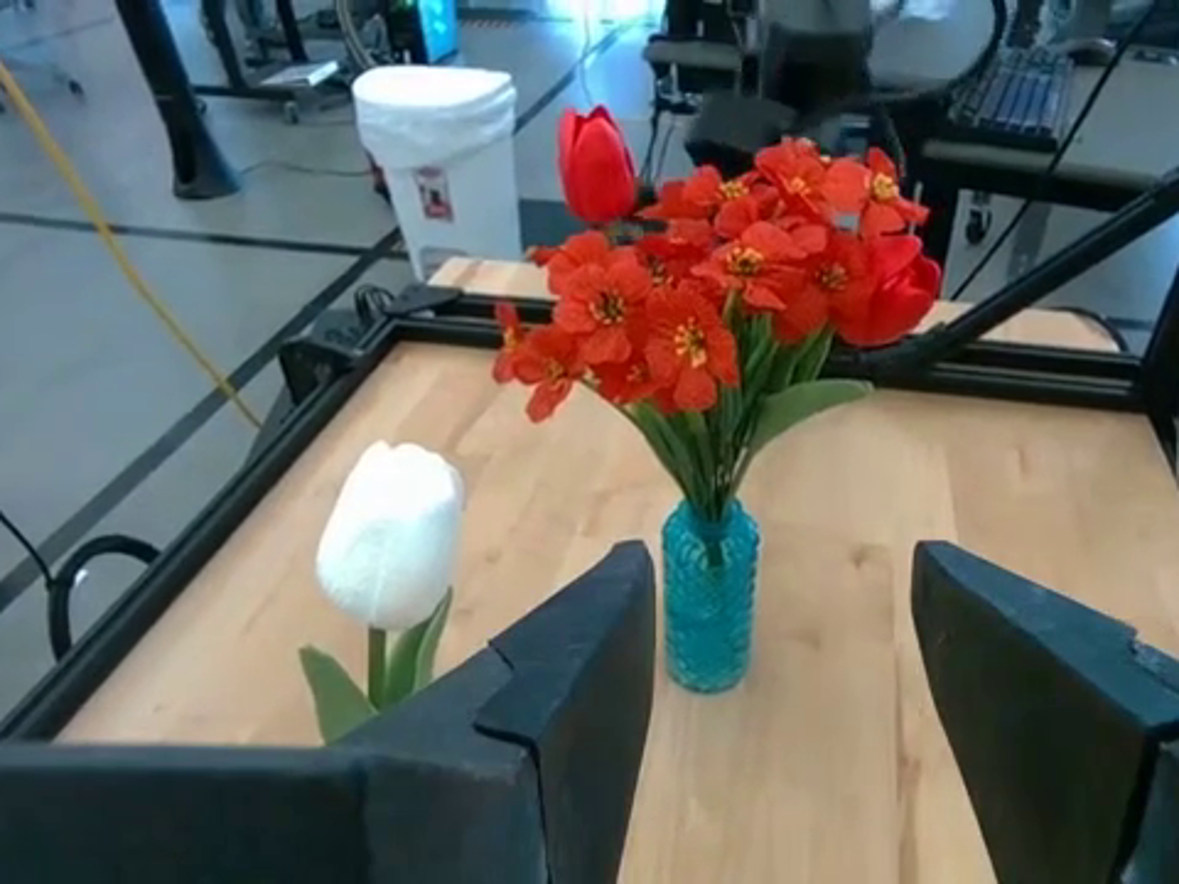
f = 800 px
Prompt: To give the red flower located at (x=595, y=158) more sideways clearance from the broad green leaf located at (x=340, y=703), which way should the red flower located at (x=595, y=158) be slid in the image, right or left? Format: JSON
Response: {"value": "right"}

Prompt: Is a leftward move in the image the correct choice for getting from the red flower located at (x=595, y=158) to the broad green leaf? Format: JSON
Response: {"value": "yes"}

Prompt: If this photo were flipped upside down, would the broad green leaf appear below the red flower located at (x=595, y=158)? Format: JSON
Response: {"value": "no"}

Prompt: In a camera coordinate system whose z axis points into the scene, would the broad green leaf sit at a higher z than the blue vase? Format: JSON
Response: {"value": "no"}

